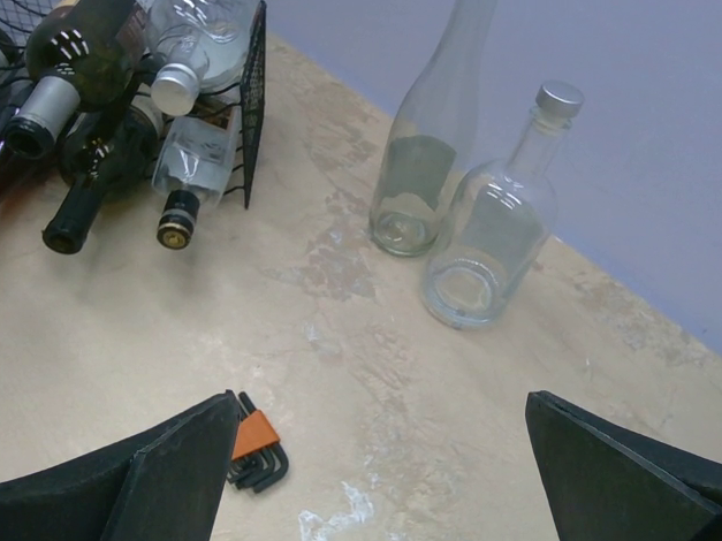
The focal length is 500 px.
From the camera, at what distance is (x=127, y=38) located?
0.454 meters

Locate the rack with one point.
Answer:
[252,101]

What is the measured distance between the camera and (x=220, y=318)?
0.465 metres

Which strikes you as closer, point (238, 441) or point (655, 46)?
point (238, 441)

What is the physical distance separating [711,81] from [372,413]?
445mm

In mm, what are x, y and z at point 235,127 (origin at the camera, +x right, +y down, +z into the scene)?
(-131, -151, 536)

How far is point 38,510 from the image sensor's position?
0.063m

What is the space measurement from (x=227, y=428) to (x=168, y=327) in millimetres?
341

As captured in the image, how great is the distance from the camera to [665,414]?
0.473m

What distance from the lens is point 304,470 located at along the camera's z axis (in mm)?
384

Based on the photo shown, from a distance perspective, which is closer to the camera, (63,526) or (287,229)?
(63,526)

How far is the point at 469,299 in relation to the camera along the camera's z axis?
47.7cm

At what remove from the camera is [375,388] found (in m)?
0.441

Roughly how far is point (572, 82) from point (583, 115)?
3.9 centimetres

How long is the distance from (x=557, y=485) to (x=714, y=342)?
559 mm

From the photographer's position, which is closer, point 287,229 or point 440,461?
point 440,461

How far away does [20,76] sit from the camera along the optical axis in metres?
0.530

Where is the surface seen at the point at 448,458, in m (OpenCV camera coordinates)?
(0.073, 0.156, 0.408)
